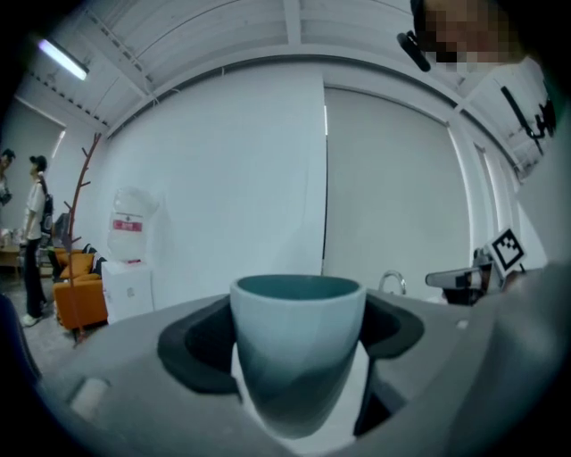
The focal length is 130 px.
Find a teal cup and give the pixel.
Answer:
(299, 344)

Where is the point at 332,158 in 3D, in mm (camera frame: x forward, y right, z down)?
(816, 290, -460)

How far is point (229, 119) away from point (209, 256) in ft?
3.14

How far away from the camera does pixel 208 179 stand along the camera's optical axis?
723 mm

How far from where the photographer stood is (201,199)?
0.71 m

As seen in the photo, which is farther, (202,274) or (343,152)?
(343,152)

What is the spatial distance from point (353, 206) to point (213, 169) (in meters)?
0.89

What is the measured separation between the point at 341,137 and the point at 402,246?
870mm

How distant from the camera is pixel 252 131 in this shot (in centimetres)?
74.0

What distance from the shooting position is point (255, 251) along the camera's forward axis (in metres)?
0.64

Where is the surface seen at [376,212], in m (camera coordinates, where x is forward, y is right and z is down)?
(0.752, 0.544, -0.091)

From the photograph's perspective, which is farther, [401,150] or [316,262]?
[401,150]

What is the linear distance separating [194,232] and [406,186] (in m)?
1.42

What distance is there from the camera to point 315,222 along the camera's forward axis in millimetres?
644

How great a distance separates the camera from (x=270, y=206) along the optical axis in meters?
0.67

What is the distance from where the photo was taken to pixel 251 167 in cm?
70.7

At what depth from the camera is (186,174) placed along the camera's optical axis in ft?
2.46
